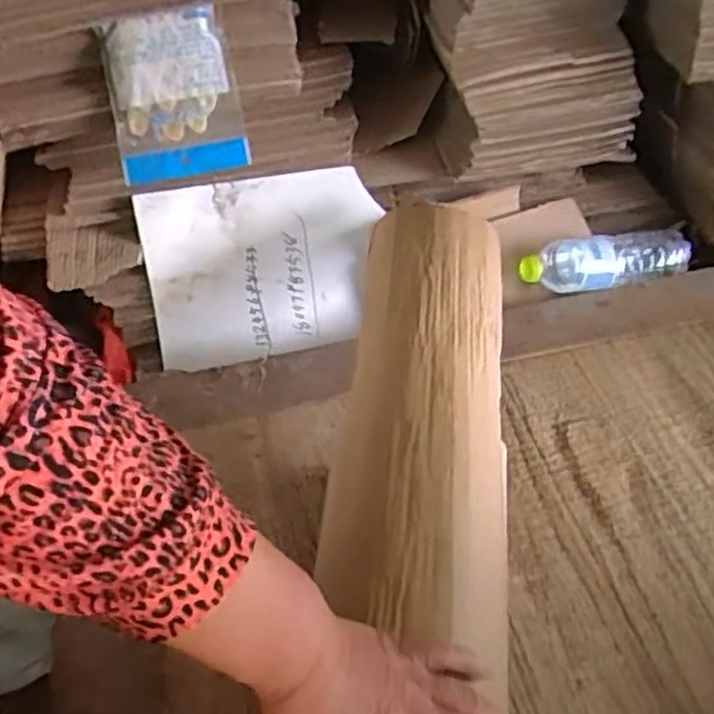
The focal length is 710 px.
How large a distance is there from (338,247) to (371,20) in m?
0.267

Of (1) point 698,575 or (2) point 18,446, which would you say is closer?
(2) point 18,446

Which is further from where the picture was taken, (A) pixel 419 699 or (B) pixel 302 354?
(B) pixel 302 354

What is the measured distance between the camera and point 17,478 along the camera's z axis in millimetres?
295

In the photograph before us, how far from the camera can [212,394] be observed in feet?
2.589

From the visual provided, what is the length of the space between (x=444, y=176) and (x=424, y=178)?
0.082ft

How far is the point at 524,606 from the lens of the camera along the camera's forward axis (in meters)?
0.596

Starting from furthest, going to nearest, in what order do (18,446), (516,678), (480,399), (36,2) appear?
(36,2), (480,399), (516,678), (18,446)

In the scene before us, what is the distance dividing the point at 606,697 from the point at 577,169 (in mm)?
581

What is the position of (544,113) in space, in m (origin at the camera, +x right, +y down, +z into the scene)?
(0.209, -0.272, 0.794)

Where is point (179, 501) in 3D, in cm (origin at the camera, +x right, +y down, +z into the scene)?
(-8.5, 7.0, 34.2)

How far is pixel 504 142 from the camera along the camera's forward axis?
2.690ft

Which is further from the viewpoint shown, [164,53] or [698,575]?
[164,53]

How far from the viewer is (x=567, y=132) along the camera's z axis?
812 mm

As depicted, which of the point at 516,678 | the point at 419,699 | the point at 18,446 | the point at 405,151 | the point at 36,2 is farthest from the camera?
the point at 405,151

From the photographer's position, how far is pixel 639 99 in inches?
31.17

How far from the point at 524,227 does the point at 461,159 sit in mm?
124

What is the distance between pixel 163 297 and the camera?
88.0 centimetres

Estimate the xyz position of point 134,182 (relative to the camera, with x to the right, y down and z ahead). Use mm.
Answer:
(-252, -198, 807)

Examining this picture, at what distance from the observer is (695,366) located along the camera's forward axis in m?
0.762

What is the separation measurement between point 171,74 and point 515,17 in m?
0.368

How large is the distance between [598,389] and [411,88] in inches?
16.97

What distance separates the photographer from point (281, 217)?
0.865 meters
